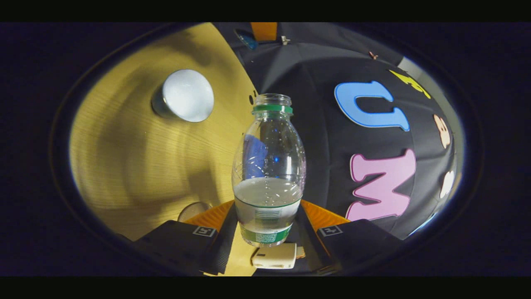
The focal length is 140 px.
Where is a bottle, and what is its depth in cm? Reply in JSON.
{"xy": [270, 159], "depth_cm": 9.6}
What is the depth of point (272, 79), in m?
0.578
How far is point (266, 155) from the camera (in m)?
0.096
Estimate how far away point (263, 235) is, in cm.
11.3
